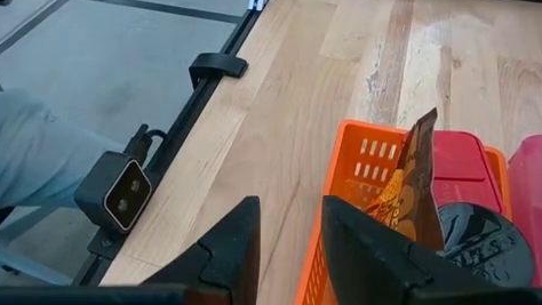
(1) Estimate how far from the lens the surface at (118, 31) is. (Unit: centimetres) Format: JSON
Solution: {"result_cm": 193.3}
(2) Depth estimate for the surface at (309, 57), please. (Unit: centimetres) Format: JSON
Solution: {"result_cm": 41.6}
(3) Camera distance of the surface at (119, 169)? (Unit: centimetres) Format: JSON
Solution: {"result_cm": 26.1}
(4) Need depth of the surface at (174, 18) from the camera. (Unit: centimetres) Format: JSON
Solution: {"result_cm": 199.8}
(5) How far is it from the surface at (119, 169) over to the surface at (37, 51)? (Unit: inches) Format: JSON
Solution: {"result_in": 79.0}
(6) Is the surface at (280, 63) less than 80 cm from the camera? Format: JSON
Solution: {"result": true}
